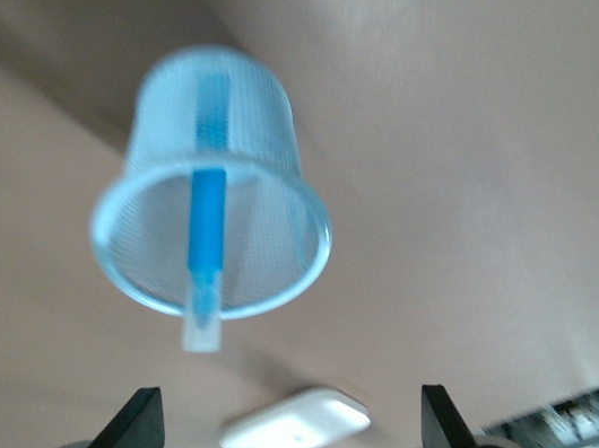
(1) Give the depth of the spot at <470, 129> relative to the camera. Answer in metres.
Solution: Its depth is about 0.262 meters.
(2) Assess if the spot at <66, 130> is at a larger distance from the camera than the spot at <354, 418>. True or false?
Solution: false
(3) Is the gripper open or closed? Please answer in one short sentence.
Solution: The gripper is open.
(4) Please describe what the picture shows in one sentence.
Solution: A light blue mesh cup holding a blue pen or marker with a clear end lies on a plain beige-grey surface, with a white rounded object near the bottom, two dark gripper fingers at the lower edge, and some blurry clutter in the lower right corner.
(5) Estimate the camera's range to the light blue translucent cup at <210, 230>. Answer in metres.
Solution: The light blue translucent cup at <210, 230> sits about 0.187 meters away.
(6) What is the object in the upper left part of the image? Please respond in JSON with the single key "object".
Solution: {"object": "light blue mesh pen cup with a blue marker in it"}
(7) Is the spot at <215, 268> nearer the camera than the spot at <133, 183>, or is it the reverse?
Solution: Looks like the spot at <133, 183>.
